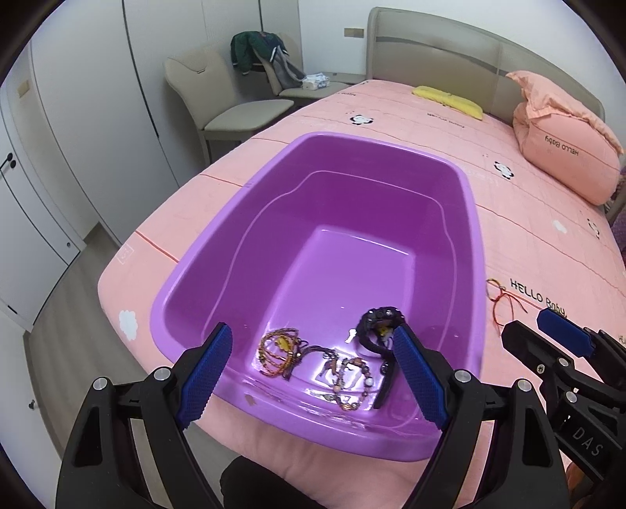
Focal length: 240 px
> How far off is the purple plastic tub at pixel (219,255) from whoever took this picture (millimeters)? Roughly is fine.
225
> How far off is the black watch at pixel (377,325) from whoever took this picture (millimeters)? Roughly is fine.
314
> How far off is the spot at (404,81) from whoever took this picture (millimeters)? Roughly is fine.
1249
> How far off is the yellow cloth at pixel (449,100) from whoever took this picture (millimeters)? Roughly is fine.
1048
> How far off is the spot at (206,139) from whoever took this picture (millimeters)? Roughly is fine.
1082
